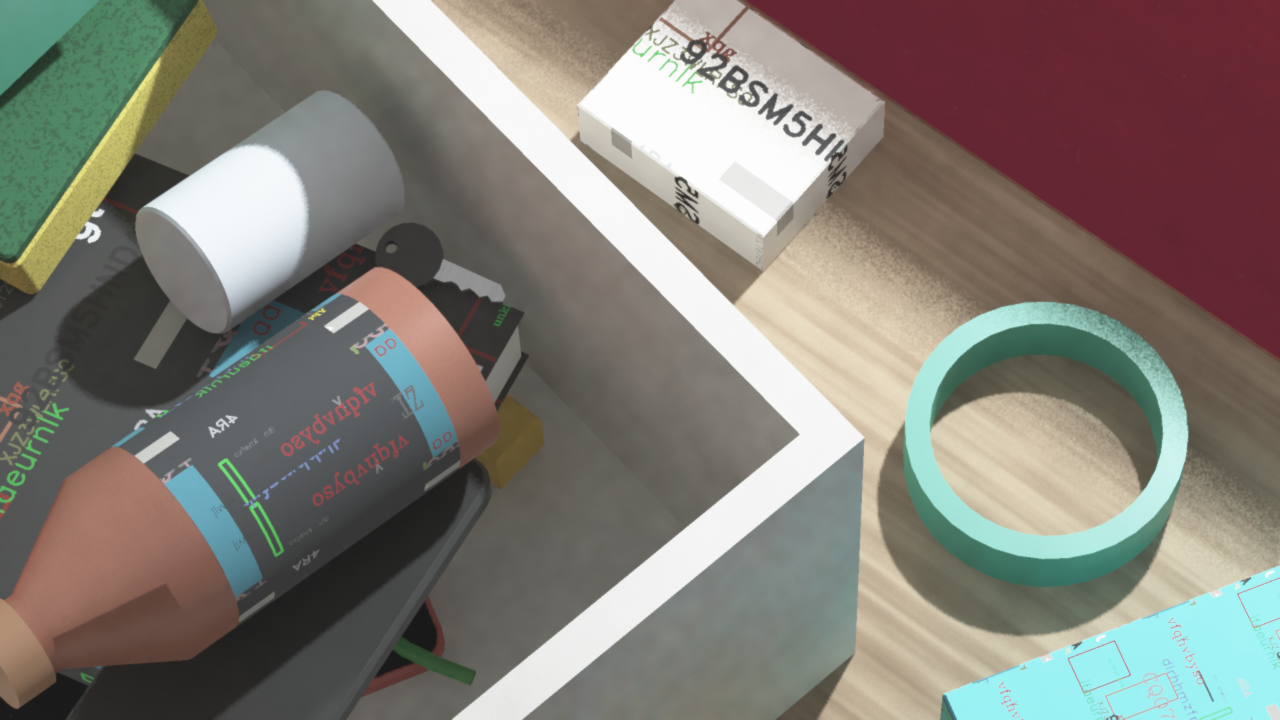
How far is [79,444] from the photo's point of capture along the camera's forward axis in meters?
1.33

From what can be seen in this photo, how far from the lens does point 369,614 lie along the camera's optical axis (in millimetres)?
1289

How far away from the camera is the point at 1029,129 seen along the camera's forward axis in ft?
5.92

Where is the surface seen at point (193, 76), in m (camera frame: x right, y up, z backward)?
(-0.155, 0.098, -1.492)

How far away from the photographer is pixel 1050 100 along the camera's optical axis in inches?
69.72

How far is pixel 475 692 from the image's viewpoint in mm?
1392

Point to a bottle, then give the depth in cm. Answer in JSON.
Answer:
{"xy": [247, 486], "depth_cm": 124.0}

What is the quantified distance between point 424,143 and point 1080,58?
436 mm

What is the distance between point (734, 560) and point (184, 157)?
32.7 centimetres

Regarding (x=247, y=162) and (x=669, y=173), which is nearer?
(x=247, y=162)

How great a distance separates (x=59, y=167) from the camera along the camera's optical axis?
4.398ft

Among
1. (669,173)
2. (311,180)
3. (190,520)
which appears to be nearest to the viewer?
(190,520)

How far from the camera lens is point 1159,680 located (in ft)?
4.32

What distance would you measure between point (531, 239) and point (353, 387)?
0.11 m

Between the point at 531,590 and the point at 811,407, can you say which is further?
the point at 531,590

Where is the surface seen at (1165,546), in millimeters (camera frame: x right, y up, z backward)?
(172, -61, -1409)

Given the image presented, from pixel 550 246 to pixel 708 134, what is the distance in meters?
0.14

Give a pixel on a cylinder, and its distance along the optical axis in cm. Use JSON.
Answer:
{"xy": [270, 211], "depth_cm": 132.7}

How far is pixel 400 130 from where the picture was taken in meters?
1.38
